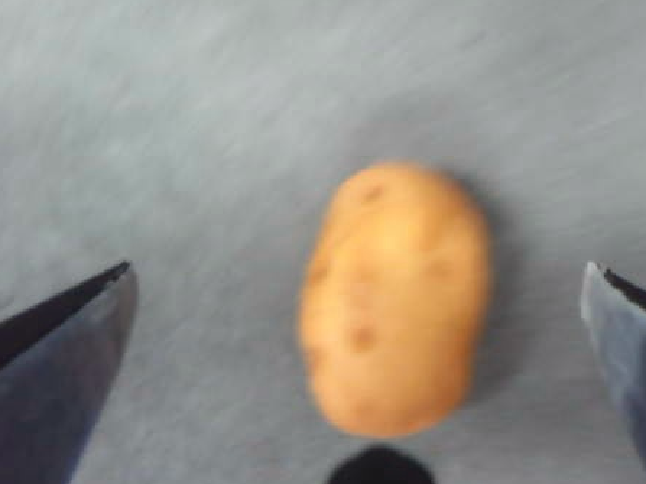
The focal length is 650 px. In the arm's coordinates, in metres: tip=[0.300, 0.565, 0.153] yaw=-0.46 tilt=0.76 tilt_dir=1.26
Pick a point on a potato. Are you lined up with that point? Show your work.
Potato: at (398, 299)
Where the gripper would land if lowered straight down: (401, 323)
Offset right in the image ≈ 0.000 m
Offset up in the image ≈ 0.008 m
Image right, in the arm's axes = (cos(yaw), sin(yaw)) = (cos(-0.46), sin(-0.46)) = (0.896, -0.444)
Image up, in the arm's axes = (-sin(yaw), cos(yaw)) = (0.444, 0.896)
Move = offset right × image right + offset up × image up = 0.000 × (0.896, -0.444) + 0.008 × (0.444, 0.896) = (0.004, 0.007) m
New position = tip + move = (0.300, 0.565) + (0.004, 0.007) = (0.304, 0.572) m
Length of the move = √(0.004² + 0.007²) = 0.008 m
Lined up (within 0.02 m)? 0.008 < 0.02, so yes
